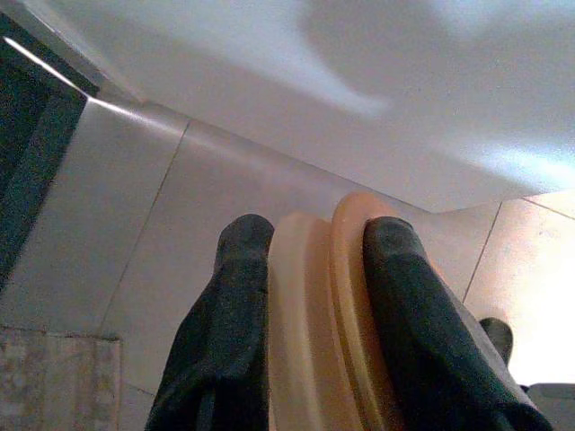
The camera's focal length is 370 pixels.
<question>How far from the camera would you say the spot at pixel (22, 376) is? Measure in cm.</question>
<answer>62.3cm</answer>
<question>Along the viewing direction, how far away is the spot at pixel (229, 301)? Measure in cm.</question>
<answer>6.3cm</answer>
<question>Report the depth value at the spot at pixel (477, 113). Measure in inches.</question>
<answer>10.8in</answer>
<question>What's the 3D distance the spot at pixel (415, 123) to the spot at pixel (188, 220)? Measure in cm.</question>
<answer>45.7cm</answer>
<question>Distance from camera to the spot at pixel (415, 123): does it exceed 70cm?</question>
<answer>Nope</answer>
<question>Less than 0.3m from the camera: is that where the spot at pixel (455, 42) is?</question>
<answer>Yep</answer>
